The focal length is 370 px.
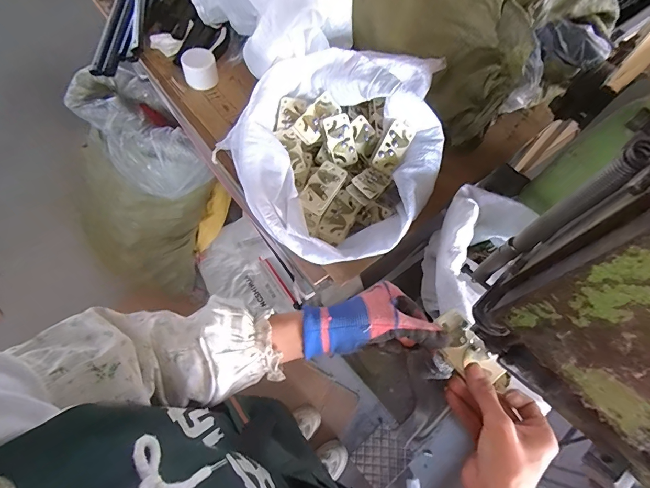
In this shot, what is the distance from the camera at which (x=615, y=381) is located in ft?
0.543

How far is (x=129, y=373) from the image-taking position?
12.15 inches

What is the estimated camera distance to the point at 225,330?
363 millimetres

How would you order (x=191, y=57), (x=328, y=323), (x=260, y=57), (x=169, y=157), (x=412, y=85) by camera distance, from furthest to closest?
(x=169, y=157) > (x=191, y=57) > (x=412, y=85) > (x=260, y=57) > (x=328, y=323)

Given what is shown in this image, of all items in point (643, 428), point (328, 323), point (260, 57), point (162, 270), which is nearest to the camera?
point (643, 428)

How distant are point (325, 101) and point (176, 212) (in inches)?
30.98

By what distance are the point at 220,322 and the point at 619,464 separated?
12.31 inches

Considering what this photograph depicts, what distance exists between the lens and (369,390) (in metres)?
1.335

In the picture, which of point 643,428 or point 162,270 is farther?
point 162,270

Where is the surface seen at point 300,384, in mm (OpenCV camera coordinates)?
(-88, 509, 1350)

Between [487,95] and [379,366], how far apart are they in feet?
3.166

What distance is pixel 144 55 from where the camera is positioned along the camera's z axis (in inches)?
31.55

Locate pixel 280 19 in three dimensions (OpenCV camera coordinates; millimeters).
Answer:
(-59, -296, 489)

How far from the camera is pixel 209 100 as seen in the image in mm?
753

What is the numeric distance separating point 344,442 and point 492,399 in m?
1.091

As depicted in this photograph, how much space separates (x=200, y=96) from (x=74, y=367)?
636mm

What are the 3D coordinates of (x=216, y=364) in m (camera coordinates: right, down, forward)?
(-0.099, 0.111, 0.341)

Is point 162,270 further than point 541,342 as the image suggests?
Yes

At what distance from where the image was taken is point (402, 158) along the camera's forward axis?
0.585 metres

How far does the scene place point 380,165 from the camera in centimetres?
58.6

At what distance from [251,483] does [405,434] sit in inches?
38.76

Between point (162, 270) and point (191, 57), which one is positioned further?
point (162, 270)

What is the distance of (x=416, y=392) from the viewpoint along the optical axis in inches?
45.93
